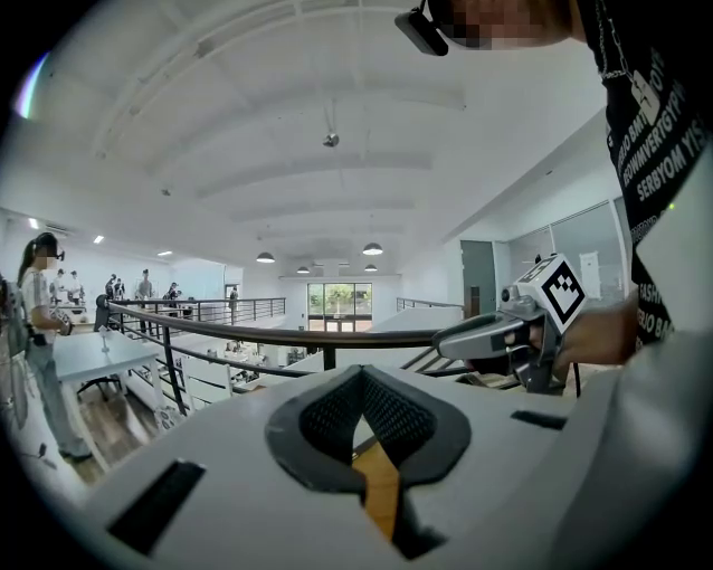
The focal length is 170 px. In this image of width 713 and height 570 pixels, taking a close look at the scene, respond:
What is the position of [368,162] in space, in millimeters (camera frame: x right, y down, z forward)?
(231, -2444, 2930)

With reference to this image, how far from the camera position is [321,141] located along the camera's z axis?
93.07 inches

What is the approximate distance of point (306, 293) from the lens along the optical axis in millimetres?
7418

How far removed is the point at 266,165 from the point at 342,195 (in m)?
1.923

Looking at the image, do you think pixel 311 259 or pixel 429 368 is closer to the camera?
pixel 429 368

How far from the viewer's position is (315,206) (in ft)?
14.801

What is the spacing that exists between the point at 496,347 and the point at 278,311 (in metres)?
8.010

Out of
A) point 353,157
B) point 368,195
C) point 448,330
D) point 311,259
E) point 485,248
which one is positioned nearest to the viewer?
point 448,330

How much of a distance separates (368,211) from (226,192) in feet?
12.731

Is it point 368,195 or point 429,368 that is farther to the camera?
point 368,195

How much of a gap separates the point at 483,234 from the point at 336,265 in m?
5.180

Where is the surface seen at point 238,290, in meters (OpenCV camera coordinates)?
(-4.456, 0.193, 5.651)

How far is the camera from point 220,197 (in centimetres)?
347.9

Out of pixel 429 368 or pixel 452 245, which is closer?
pixel 429 368

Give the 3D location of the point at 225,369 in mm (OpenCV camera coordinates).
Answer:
(-669, 431, 683)

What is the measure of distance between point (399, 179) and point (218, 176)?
4087mm

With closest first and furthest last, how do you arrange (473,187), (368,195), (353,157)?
1. (473,187)
2. (353,157)
3. (368,195)

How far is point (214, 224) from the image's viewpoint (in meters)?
4.067

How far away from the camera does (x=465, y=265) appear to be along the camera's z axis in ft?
11.135

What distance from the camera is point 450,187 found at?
235.4cm

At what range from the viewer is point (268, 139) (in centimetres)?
215.0

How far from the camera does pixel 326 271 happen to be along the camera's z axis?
6815 mm

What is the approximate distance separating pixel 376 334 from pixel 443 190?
10.146ft
